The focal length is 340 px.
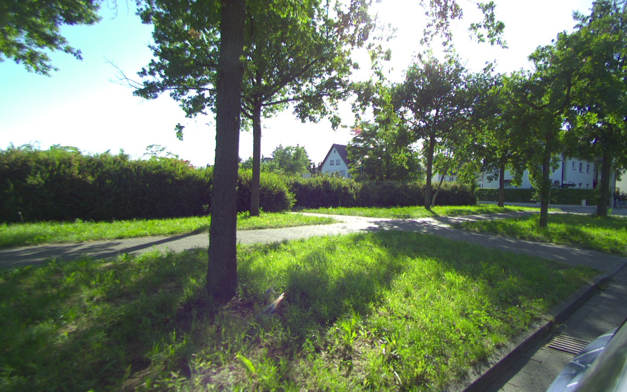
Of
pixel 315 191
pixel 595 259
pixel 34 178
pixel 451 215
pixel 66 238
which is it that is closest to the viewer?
pixel 66 238

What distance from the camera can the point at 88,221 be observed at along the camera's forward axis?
1031 centimetres

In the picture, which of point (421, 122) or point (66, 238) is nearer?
point (66, 238)

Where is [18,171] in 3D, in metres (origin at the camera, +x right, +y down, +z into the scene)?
(-9.94, -0.80, 11.29)

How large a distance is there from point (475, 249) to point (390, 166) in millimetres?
36113

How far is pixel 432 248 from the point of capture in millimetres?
7390

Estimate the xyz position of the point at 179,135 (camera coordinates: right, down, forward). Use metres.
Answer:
(-5.03, -2.20, 12.65)

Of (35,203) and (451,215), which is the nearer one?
(35,203)

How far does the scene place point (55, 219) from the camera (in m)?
11.2

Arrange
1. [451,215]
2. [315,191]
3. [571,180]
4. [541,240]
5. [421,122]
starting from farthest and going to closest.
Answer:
[571,180], [315,191], [421,122], [451,215], [541,240]

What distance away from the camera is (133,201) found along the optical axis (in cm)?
1265

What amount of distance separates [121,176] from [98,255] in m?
8.17

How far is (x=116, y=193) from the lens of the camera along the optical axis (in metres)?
12.5

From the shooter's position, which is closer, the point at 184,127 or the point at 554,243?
the point at 554,243

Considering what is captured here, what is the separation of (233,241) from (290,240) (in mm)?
1281

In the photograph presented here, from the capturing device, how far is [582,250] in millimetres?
8762

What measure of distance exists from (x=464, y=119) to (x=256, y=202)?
13676 millimetres

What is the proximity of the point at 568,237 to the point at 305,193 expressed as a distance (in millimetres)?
16707

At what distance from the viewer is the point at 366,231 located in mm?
9250

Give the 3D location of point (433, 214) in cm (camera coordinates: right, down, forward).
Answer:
(595, 90, 1697)

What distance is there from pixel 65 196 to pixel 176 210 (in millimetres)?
3673

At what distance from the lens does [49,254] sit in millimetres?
5110

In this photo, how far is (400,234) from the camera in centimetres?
866
